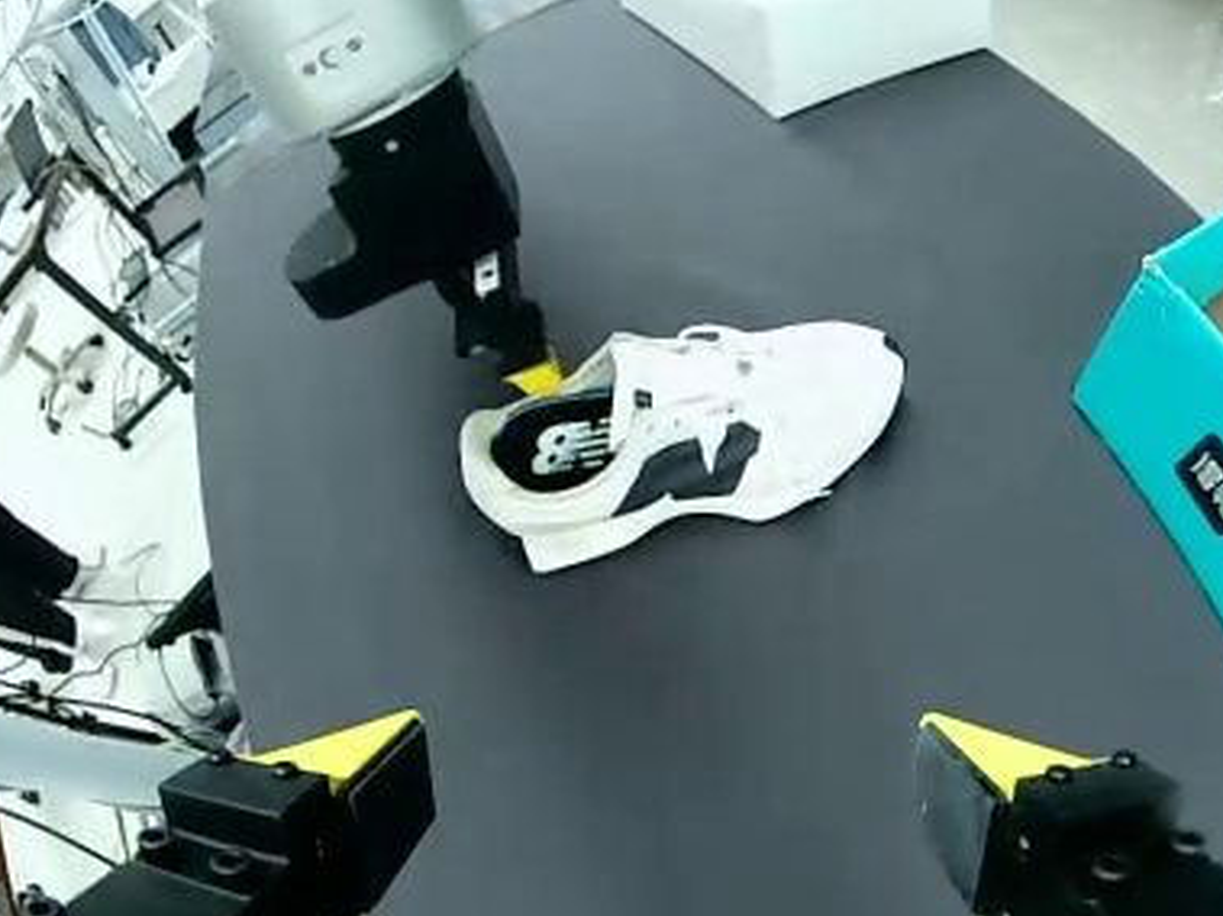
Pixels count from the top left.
> Can the hand, opened 75 millimeters, get around the shoe? (Y/N)
N
> Give an estimate of the overall length of the shoe. Measure in mm. Number only.
289
> Say the depth of the shoe. Measure in mm. Number only.
392
